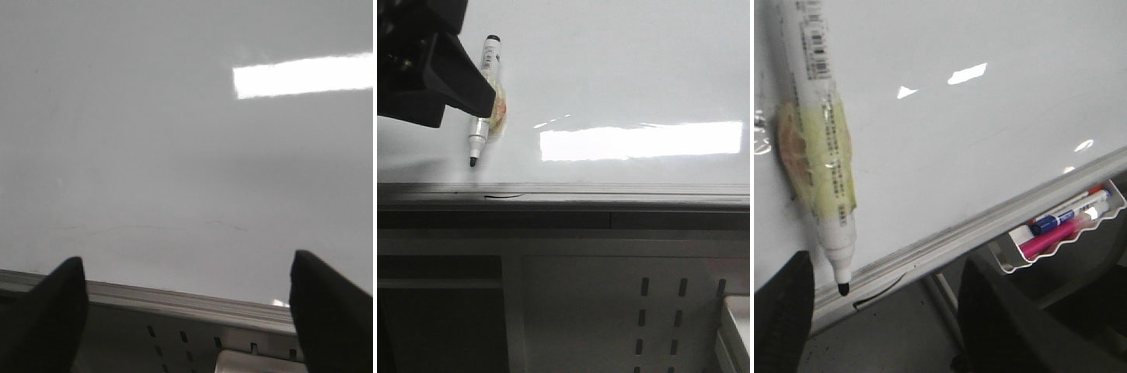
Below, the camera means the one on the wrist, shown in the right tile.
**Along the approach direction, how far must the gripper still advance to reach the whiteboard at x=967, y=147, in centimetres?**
10.8 cm.

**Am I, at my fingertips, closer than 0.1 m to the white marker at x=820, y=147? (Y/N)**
Y.

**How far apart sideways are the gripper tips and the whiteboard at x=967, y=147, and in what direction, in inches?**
Right: 1.8 in.

